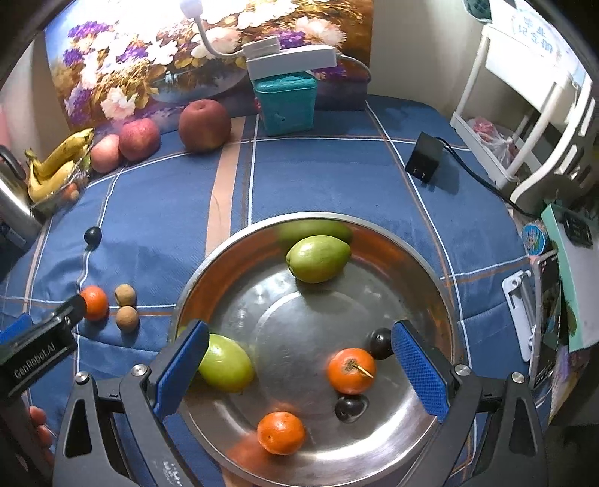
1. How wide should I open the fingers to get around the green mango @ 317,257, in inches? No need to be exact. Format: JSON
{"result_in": 2}
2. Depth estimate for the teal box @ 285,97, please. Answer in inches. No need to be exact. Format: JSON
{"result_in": 10}
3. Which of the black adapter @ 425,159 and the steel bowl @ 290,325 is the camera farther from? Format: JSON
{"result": "black adapter"}
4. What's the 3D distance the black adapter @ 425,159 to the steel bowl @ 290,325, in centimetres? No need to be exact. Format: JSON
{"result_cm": 25}
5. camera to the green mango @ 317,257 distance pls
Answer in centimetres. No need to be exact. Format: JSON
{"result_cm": 18}
